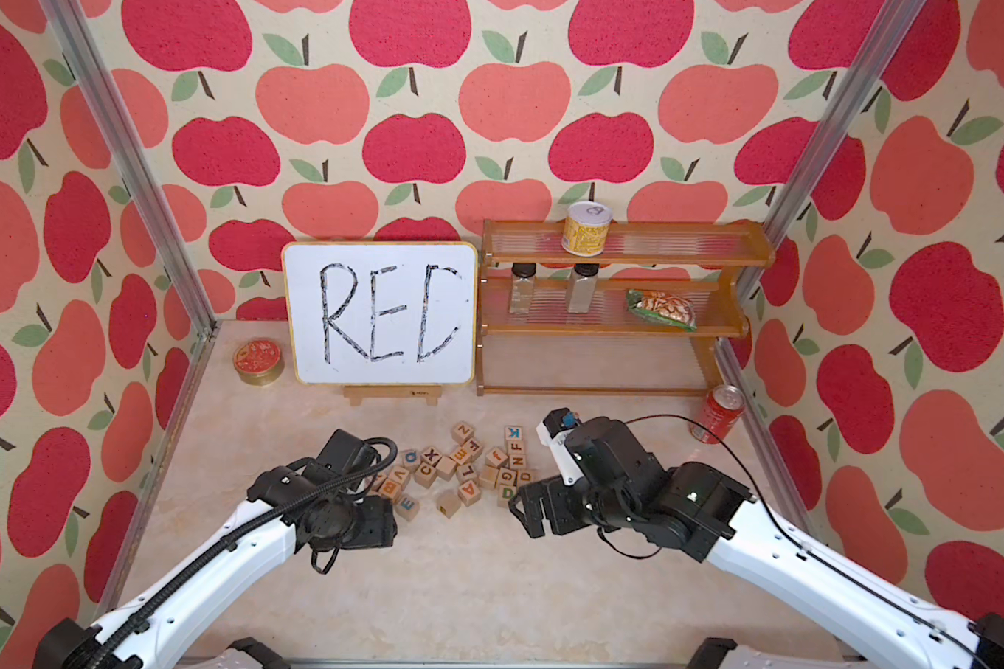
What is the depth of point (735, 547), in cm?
47.5
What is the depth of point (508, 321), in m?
1.054
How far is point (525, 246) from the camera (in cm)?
112.8
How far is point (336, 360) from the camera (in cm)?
103.4
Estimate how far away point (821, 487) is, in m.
0.945
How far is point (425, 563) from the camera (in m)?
0.885
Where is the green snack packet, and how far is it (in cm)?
(676, 310), 96.2 cm
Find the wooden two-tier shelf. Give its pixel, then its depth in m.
(654, 313), 0.972 m
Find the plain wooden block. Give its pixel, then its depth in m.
(451, 501), 0.941 m
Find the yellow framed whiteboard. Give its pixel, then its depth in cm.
(364, 313), 99.3 cm
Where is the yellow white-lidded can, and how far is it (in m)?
(582, 238), 0.903 m
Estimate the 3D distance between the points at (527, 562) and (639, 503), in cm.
38.6
